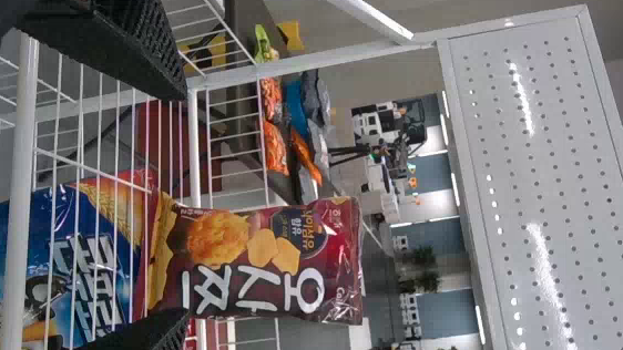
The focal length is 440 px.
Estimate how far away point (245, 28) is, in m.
1.460
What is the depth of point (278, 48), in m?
1.780
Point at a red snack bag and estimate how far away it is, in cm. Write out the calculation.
Position in the image: (278, 260)
Opposite edges: (169, 260), (359, 260)
Span in pixels = 359 − 169 = 190 px
Real span ≈ 21.5 cm
Distance from the camera = focal length × real span / span in pixels = 440 × 21.5 / 190 = 49.8 cm
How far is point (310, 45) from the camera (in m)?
2.148
